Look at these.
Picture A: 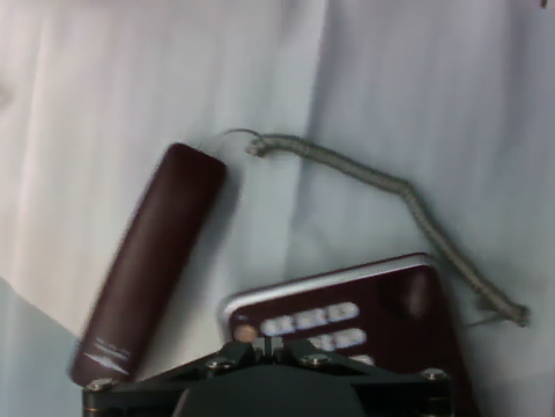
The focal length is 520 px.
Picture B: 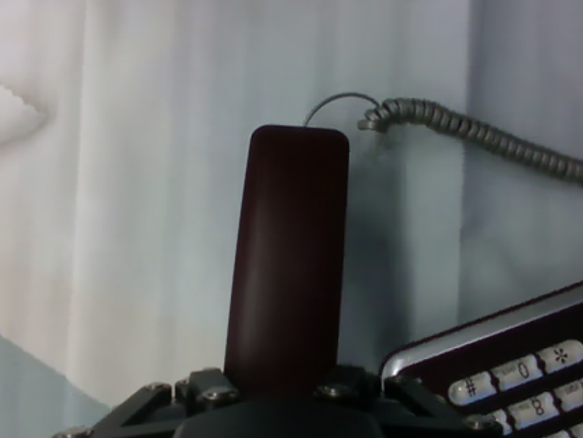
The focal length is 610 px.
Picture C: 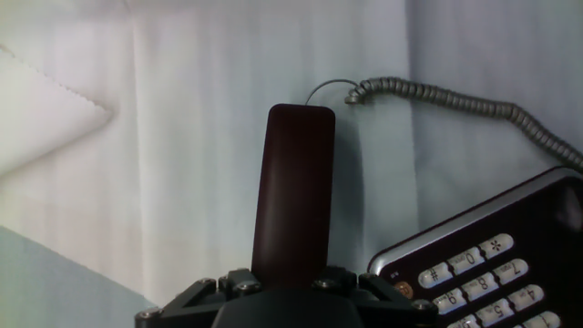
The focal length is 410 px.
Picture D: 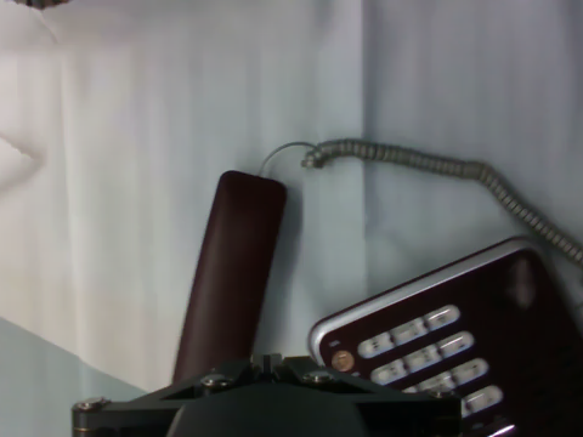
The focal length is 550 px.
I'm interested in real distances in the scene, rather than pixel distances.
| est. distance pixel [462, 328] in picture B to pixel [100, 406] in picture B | 19 centimeters |
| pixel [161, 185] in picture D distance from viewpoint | 38 centimeters |
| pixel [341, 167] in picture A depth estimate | 38 centimeters |
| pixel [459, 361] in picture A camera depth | 36 centimeters |
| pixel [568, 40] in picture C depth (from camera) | 32 centimeters |
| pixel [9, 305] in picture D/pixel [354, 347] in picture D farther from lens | pixel [9, 305] in picture D |
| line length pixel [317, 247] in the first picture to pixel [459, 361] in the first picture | 13 centimeters |
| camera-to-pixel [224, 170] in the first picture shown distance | 38 centimeters |
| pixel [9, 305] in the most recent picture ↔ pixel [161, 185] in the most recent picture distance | 14 centimeters |
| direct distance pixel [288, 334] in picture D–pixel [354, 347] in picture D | 6 centimeters |
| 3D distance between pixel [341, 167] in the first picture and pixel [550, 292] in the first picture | 18 centimeters |
